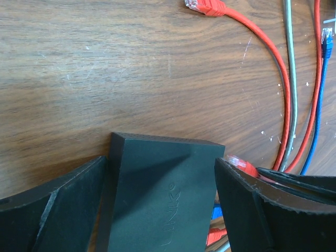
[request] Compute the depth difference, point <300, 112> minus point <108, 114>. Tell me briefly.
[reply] About 16.6 cm.
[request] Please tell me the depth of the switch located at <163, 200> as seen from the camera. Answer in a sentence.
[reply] Its depth is about 15.6 cm.
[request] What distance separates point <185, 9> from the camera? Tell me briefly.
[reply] 17.1 cm, roughly.
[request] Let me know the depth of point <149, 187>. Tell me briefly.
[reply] Depth: 14.7 cm.
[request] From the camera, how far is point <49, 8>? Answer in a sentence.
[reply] It's 11.9 cm away.
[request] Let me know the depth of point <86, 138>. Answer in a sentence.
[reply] Its depth is about 14.3 cm.
